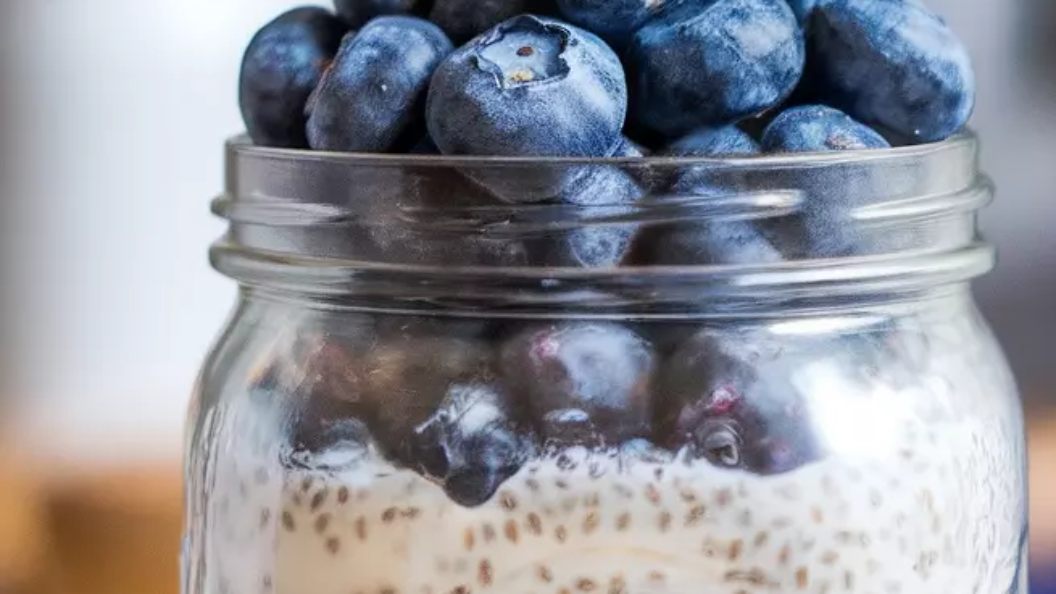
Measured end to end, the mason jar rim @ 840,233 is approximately 69 mm.
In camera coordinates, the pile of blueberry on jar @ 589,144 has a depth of 344 mm.
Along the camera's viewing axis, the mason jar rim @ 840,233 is 354 mm out.
